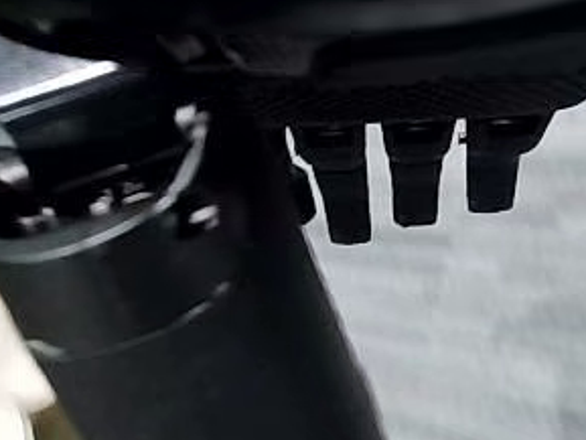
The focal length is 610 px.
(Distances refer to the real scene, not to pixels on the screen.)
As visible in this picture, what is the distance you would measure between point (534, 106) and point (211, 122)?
0.041 meters

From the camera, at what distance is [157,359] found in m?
0.070

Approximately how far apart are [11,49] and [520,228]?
74.4cm

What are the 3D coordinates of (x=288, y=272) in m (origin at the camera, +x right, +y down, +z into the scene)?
(0.000, 0.007, 0.075)

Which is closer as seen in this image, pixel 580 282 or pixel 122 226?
pixel 122 226

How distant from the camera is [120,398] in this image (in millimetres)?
71

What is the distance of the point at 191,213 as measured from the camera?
0.066 meters

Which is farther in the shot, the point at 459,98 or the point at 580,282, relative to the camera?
the point at 580,282

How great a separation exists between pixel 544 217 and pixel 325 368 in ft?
2.360

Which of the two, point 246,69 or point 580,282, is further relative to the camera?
point 580,282

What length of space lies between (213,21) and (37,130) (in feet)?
0.070

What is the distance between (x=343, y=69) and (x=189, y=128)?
17 millimetres

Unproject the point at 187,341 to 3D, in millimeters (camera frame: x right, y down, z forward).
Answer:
(-12, 14, 70)

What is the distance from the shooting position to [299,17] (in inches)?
2.17

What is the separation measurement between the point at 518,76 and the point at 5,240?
2.26 inches

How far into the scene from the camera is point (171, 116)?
0.211 ft

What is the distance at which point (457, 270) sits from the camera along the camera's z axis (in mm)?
752

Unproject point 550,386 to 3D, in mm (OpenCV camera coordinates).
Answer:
(282, 181, 634)

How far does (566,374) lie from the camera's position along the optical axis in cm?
63.2

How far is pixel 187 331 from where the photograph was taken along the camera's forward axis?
70mm

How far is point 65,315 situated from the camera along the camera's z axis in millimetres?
67
